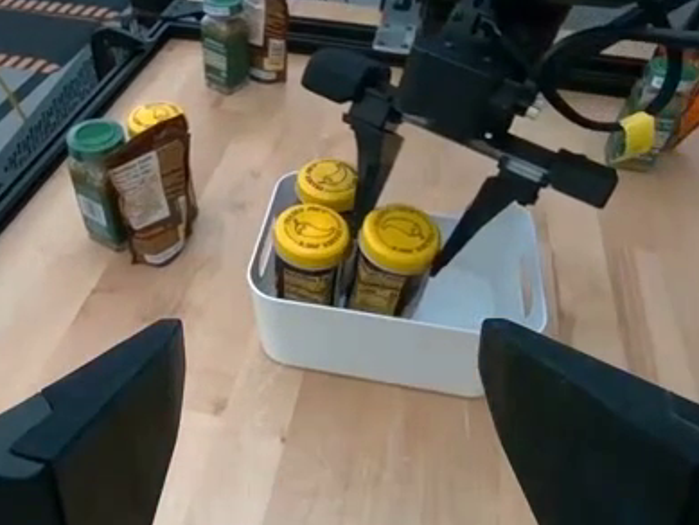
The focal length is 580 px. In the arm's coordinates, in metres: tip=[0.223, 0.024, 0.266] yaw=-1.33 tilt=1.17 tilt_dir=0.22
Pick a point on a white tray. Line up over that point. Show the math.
White tray: pixel (389, 329)
Spot straight below the gripper: below the image
Error right in the image ~ 0.066 m
Error up in the image ~ 0.169 m
Image right, in the arm's axes = (cos(yaw), sin(yaw)) = (cos(-1.33), sin(-1.33)) = (0.238, -0.971)
Image up, in the arm's axes = (-sin(yaw), cos(yaw)) = (0.971, 0.238)
Move = error right * image right + error up * image up = 0.066 * (0.238, -0.971) + 0.169 * (0.971, 0.238) = (0.180, -0.024) m
Goal = tip + move = (0.223, 0.024) + (0.180, -0.024) = (0.403, 0.000) m
Distance to move = sqrt(0.180**2 + (-0.024)**2) = 0.182 m
Lined up already (within 0.02 m)? 0.182 >= 0.02, so no
